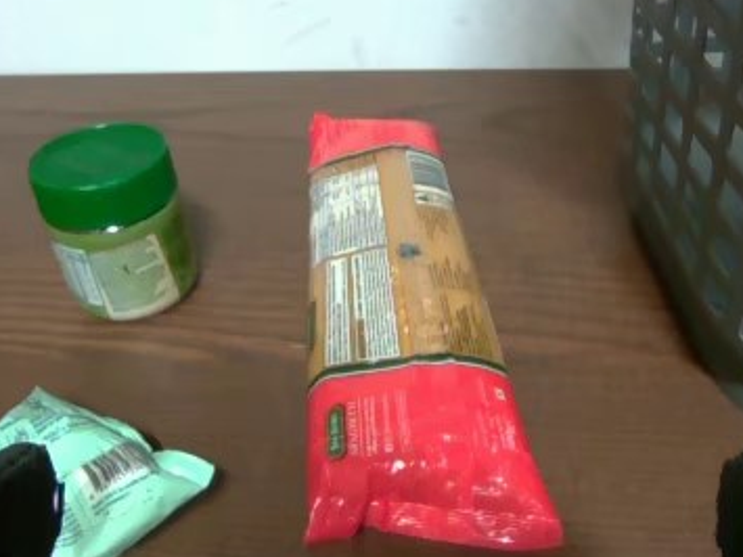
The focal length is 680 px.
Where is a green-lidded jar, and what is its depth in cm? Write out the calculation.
Pixel: (99, 172)
Opposite edges: (87, 129), (149, 314)
Size in the image = √((149 − 87)² + (314 − 129)²) = 195 px
Physical size ≈ 9.9 cm
Distance = focal length × physical size / size in the image = 680 × 9.9 / 195 = 34.5 cm
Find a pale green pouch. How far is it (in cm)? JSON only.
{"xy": [126, 482], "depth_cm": 24.0}
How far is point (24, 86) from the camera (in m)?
0.61
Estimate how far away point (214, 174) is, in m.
0.47
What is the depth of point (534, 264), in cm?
38.3
